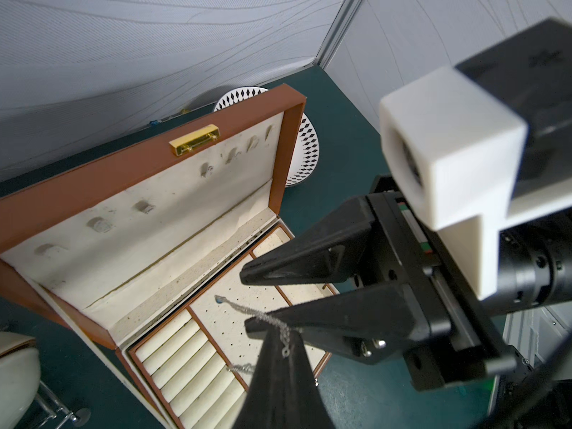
Euclidean the surface at <121, 358>–the surface at <155, 113>:
338 mm.
extra depth of the surface at <308, 54> over the surface at <121, 358>:
383 mm.
greater camera distance (the surface at <263, 98>, the surface at <356, 320>):
The surface at <263, 98>.
depth to the surface at <155, 113>:
397 mm.
the surface at <538, 37> distance from lens:
62 mm.
the surface at <298, 372> depth:
73 mm.
the surface at <263, 98> distance from the surface at <298, 372>:
188 mm.
